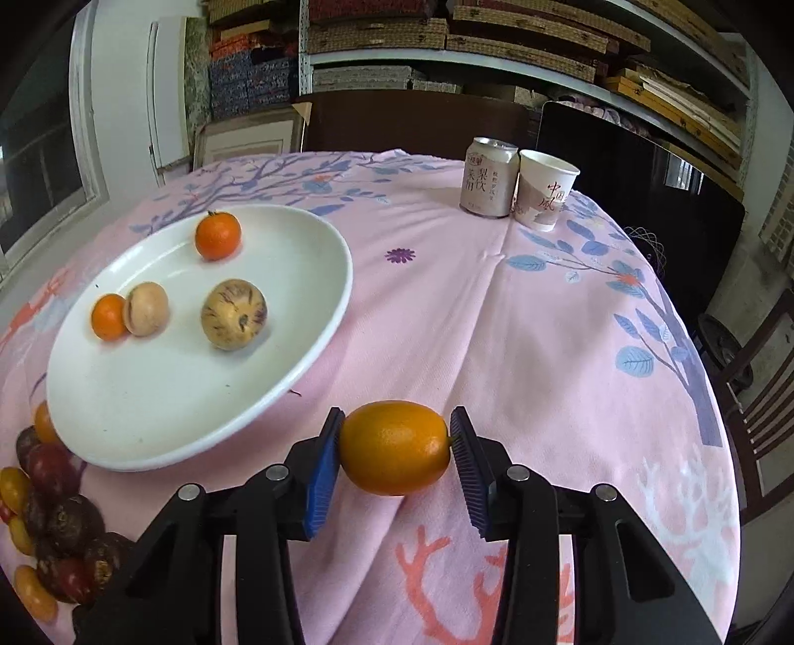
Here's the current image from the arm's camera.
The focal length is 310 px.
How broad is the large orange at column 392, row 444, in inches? around 1.5 in
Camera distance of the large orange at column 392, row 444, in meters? around 0.097 m
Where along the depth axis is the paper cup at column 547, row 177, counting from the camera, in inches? around 10.4 in
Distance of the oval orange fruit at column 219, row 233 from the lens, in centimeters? around 21.5 cm
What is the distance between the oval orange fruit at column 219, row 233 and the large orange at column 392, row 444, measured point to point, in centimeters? around 22.7 cm
